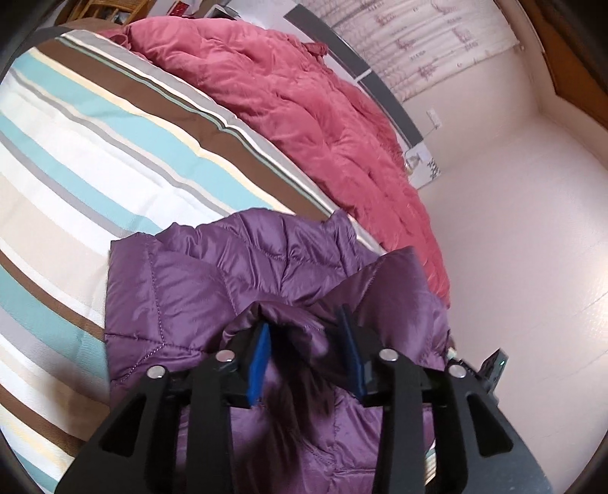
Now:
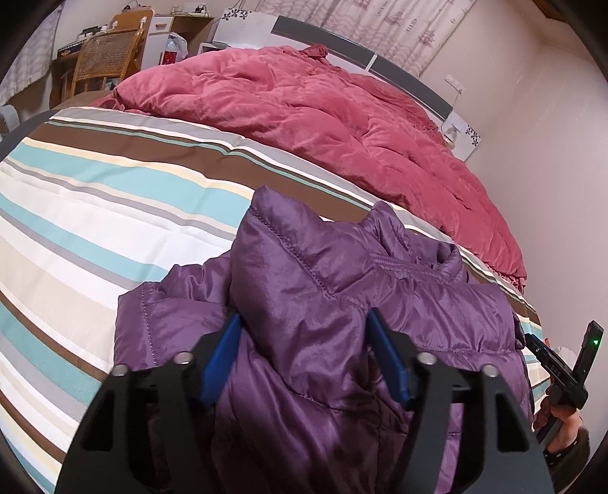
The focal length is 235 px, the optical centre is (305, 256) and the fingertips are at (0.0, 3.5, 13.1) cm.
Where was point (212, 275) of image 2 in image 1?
[208, 239]
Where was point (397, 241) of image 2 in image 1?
[349, 246]
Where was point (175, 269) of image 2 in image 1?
[174, 227]
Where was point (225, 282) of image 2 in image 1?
[217, 247]
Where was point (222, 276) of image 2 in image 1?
[214, 242]
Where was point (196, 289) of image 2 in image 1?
[193, 248]
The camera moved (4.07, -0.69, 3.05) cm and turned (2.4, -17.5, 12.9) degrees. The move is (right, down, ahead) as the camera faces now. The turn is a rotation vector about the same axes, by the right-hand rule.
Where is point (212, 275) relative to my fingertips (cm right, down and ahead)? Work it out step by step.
Match in image 1: (208, 239)
Lens distortion: small
Corrected for the turn = (208, 239) rotated by (-2.4, 17.5, -12.9) degrees = (284, 262)
Parallax in x = 284 − 212 = 72 px
Pixels from centre = 284 − 305 = -21 px
Depth = (focal length × move right − pixels from centre × move ahead) ÷ parallax = (235 × 4.07 − (-21) × 3.05) ÷ 72 = (956.45 − (-64.05)) ÷ 72 = 1020.5 ÷ 72 = 14.2 cm
Right of the camera ≈ -6.0 cm
Down from the camera ≈ 1.2 cm
Offset = (right, down, depth) − fingertips = (-6.0, 1.2, 14.2) − (0.0, 3.5, 13.1) = (-6.0, -2.3, 1.1) cm
Between the fingers? no
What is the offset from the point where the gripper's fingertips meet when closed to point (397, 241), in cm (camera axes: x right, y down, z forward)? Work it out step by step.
Match in image 1: (349, 246)
Lens distortion: too large to triangulate
Estimated depth ≈ 24.7 cm
Right of the camera ≈ 10.3 cm
Down from the camera ≈ -1.7 cm
Offset = (right, down, depth) − fingertips = (10.3, -1.7, 24.7) − (0.0, 3.5, 13.1) = (10.3, -5.2, 11.6) cm
Between the fingers? no
